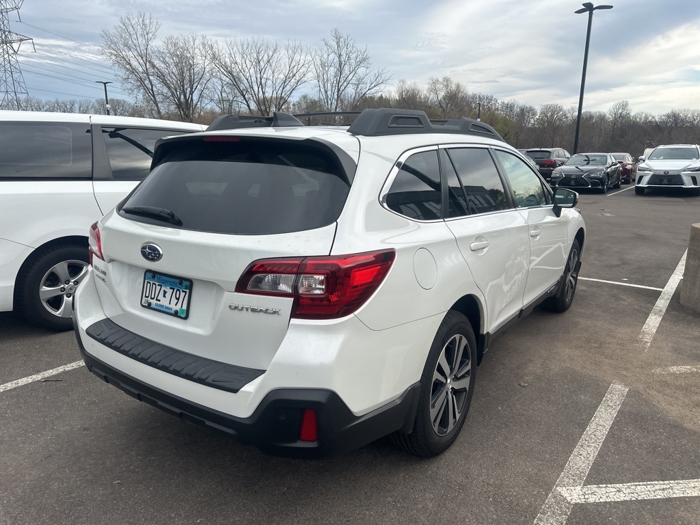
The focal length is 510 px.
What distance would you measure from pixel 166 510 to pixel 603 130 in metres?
78.0

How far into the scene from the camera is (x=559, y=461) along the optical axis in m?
2.77

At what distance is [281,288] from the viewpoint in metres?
2.02

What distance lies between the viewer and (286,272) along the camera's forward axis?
2010 millimetres

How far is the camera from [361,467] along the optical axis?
8.89 feet

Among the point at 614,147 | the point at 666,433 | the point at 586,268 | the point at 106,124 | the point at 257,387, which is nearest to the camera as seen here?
the point at 257,387

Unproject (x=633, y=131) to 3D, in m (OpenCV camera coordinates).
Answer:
(36.91, -17.05, 66.31)

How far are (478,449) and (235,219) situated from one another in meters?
1.87

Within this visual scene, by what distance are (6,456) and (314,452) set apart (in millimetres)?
1924

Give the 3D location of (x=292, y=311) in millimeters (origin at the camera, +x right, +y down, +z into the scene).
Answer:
(-226, 193, 2012)

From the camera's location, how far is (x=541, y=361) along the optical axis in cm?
409

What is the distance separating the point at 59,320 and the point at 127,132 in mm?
1889

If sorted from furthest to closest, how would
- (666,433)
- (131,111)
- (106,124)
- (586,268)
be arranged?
1. (131,111)
2. (586,268)
3. (106,124)
4. (666,433)

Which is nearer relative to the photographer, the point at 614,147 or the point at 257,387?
the point at 257,387

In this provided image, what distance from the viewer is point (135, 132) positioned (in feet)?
16.5

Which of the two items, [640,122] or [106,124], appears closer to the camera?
[106,124]

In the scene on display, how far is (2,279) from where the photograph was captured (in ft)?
13.5

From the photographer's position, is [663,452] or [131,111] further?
[131,111]

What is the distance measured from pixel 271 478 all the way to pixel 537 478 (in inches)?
54.1

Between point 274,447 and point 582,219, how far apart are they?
177 inches

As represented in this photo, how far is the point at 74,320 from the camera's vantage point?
2824mm

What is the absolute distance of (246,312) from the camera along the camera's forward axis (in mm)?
2074

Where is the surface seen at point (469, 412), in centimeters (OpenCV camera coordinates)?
(77, 97, 329)
